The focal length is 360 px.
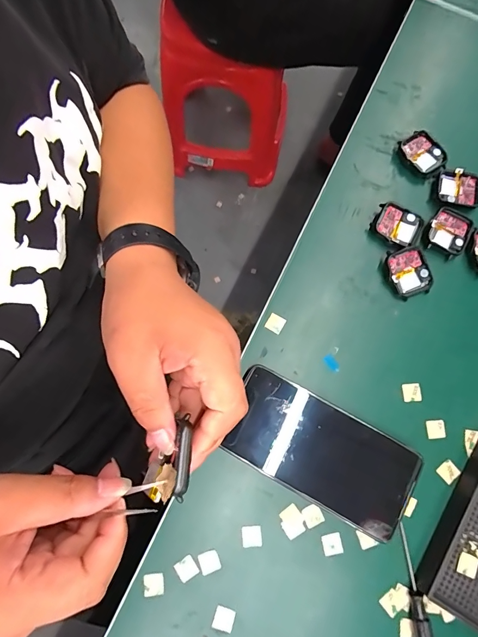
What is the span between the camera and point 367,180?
366 mm

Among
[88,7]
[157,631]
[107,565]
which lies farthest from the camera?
[157,631]

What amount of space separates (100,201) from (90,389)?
21.0 cm

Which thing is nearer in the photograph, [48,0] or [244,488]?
[48,0]

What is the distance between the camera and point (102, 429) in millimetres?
384

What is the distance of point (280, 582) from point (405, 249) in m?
0.310

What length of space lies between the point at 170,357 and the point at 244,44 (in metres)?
0.683

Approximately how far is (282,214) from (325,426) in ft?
3.158

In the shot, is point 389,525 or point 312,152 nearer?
point 389,525

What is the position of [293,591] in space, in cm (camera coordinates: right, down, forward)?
(4.4, 22.2, 29.2)

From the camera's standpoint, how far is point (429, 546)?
296 millimetres

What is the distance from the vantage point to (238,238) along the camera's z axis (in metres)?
1.173

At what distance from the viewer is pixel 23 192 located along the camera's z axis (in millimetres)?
220

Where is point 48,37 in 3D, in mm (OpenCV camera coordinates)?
(-115, -170, 217)

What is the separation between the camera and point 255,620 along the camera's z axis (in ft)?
0.945

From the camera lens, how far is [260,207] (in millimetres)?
1167

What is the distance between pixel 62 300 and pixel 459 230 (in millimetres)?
364

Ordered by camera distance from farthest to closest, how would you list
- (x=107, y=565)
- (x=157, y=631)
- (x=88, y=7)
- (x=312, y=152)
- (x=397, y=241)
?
1. (x=312, y=152)
2. (x=397, y=241)
3. (x=157, y=631)
4. (x=88, y=7)
5. (x=107, y=565)

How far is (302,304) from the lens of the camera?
1.103ft

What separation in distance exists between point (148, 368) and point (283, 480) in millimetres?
161

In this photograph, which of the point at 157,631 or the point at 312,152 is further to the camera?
the point at 312,152

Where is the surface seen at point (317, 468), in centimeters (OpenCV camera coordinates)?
(6.5, 12.5, 29.9)

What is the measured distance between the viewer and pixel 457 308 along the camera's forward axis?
0.339m
